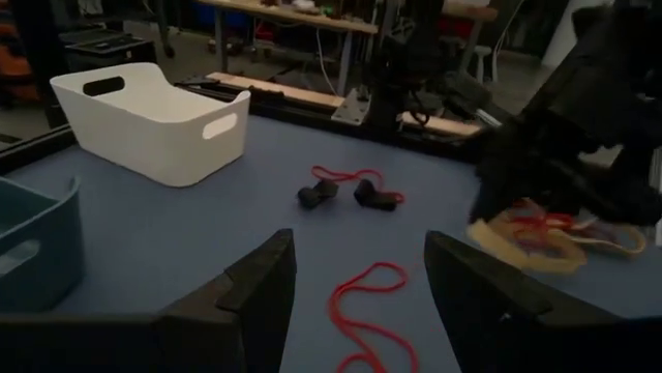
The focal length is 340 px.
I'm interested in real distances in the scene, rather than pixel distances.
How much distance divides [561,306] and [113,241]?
1.088 feet

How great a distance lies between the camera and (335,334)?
247 mm

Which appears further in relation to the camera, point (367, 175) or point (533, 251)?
point (367, 175)

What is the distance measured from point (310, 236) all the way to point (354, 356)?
0.416 feet

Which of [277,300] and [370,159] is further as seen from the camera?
[370,159]

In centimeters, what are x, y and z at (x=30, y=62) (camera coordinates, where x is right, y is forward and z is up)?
(-132.2, 144.8, 55.2)

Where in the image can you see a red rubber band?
(334,307)

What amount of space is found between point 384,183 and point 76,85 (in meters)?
0.395

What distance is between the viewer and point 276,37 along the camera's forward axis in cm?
308.9

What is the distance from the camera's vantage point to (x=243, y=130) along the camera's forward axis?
42.7 centimetres

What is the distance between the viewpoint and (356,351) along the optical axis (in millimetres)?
237

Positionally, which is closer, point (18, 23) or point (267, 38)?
point (18, 23)

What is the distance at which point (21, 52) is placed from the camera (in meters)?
2.195

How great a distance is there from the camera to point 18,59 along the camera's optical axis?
220.8 cm

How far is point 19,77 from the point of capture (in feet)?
7.336

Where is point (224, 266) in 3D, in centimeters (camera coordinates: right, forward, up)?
(-9.3, 28.7, -6.6)

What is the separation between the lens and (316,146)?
49.9cm

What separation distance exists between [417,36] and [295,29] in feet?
9.235
